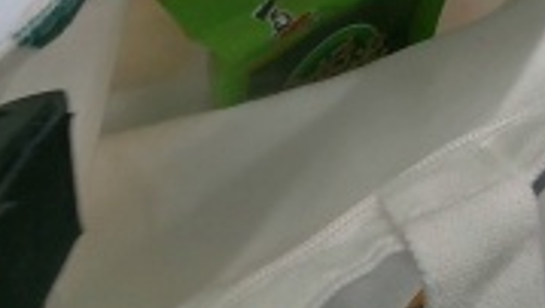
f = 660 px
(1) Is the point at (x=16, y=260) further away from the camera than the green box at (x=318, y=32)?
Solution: no
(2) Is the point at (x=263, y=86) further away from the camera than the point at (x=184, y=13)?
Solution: yes
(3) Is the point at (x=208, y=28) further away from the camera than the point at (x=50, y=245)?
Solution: yes
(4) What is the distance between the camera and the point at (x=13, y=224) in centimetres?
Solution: 7.7 cm
